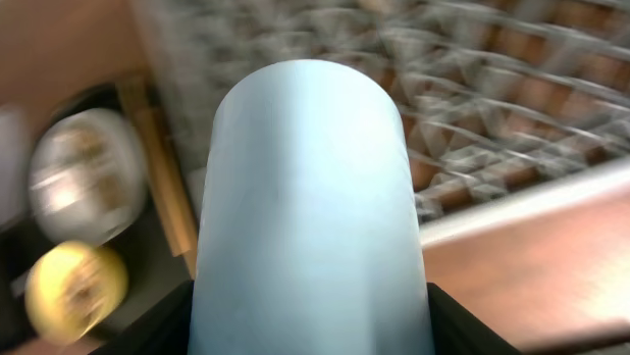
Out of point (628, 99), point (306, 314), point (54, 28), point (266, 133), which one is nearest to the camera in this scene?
point (306, 314)

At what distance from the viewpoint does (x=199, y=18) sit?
384 mm

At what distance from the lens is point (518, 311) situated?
323 mm

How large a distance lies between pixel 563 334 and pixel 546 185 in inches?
5.57

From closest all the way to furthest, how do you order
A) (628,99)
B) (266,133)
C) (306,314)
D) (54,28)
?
1. (306,314)
2. (266,133)
3. (628,99)
4. (54,28)

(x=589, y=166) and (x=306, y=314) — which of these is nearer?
(x=306, y=314)

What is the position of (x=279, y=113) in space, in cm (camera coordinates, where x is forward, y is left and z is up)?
(8.9, 1.0, 1.7)

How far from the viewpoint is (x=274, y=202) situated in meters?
0.08

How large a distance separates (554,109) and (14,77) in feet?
2.30

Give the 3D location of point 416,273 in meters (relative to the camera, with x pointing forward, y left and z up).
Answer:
(0.084, -0.025, -0.024)

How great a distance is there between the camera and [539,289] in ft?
1.04

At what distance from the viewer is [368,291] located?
72 millimetres

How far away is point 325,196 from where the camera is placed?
7.9 centimetres

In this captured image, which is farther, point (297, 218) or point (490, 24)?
point (490, 24)

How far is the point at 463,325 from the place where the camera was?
68 mm

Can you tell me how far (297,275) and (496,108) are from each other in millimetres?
316

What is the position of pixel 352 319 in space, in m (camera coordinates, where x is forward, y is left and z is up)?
(0.068, -0.008, -0.029)

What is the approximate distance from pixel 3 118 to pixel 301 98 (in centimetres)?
61.7

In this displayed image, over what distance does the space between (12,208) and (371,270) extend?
1.982 ft

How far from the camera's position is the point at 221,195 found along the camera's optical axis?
0.284ft

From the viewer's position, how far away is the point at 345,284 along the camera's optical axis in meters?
0.07

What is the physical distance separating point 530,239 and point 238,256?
0.34m

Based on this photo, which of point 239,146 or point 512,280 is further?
point 512,280
